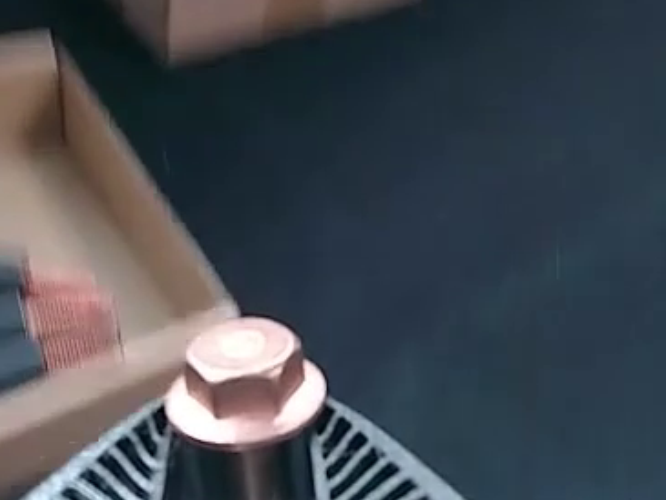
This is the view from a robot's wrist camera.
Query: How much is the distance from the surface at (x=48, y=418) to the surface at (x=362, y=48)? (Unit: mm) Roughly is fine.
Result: 294
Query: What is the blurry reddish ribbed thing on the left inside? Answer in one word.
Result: Box
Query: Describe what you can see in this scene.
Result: A copper-coloured hex bolt head with a round flange is in front of the camera, between the ribbed grey fingers of a gripper. Behind it is a dark surface with an open cardboard box on the left and part of another at the top. The box on the left holds a blurry reddish ribbed thing next to something dark.
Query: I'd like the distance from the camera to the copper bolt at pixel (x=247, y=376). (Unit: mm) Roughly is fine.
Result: 111
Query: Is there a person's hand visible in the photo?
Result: No, no hand is visible.
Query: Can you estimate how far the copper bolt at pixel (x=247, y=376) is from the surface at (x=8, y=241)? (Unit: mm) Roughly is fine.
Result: 225
